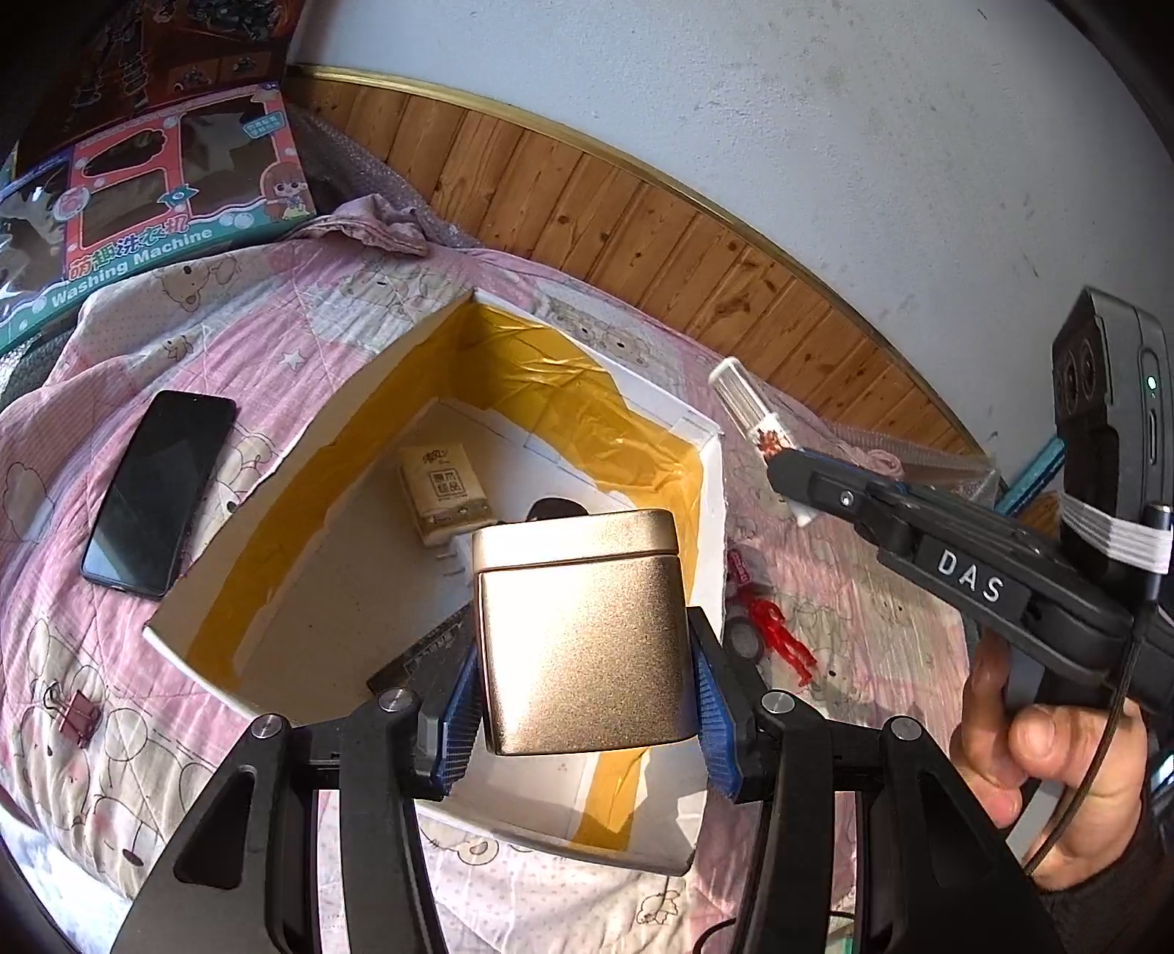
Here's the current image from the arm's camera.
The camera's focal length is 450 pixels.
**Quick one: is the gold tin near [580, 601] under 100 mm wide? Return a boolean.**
True

